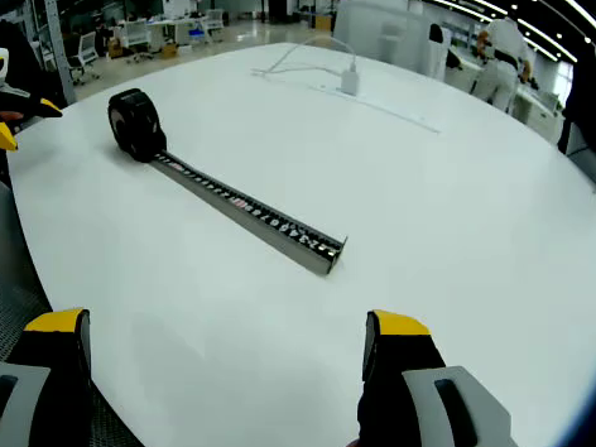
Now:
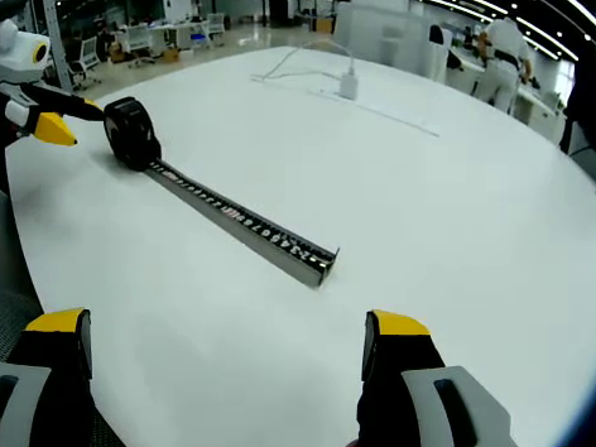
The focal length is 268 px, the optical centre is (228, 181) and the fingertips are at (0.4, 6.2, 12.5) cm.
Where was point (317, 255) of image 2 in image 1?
[325, 244]
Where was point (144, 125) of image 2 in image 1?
[151, 117]
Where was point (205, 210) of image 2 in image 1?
[212, 200]
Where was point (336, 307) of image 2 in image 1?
[342, 297]
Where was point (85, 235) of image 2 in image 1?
[88, 228]
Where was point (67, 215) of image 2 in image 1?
[71, 207]
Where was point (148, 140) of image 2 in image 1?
[154, 132]
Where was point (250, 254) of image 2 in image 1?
[258, 243]
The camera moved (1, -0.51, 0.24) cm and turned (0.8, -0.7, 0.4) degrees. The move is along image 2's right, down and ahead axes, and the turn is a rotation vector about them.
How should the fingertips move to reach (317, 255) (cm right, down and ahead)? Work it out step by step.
Same point in image 1: (325, 244)
Lens distortion: too large to triangulate
Estimated depth ≈ 19.1 cm
Right of the camera ≈ 6.8 cm
Down from the camera ≈ 5.6 cm
From the fingertips = (right, down, depth) - fingertips = (6.8, 5.6, 19.1) - (0.4, 6.2, 12.5) = (6.4, -0.6, 6.6) cm
Between the fingers? no
